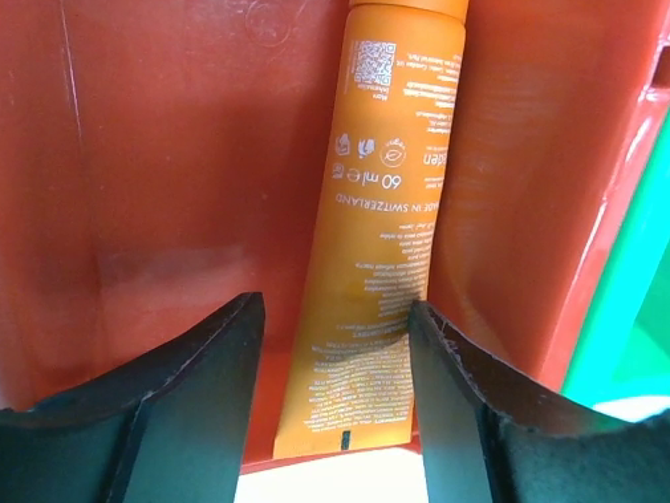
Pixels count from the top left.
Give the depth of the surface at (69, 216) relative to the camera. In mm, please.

approx. 123 mm

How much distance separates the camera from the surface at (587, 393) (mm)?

approx. 127 mm

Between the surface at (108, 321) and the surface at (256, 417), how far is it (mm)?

approx. 56 mm

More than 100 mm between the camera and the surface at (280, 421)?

yes

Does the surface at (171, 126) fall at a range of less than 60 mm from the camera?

no

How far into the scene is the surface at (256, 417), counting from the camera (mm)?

approx. 169 mm

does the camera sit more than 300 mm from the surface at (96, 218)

no

